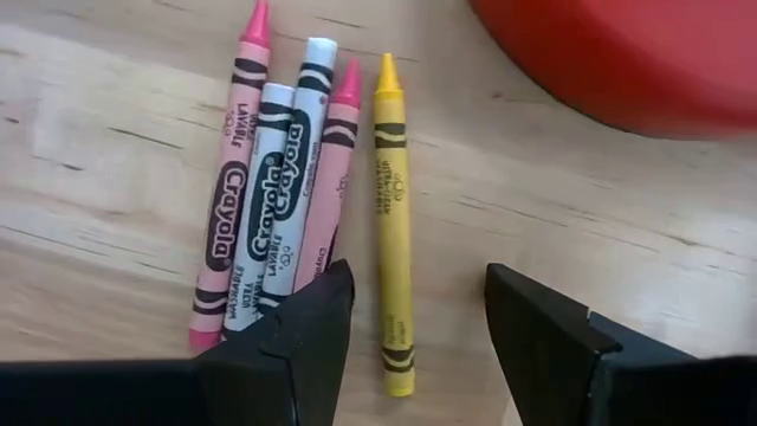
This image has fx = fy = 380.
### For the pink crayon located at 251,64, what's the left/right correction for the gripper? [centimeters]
4.6 cm left.

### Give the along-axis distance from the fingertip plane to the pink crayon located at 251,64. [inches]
0.5 in.

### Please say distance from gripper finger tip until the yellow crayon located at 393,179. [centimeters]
2.9 cm.

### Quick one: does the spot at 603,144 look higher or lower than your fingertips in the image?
Higher.

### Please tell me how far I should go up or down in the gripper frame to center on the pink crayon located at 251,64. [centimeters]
5.7 cm up.

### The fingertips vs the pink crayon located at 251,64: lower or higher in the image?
Lower.

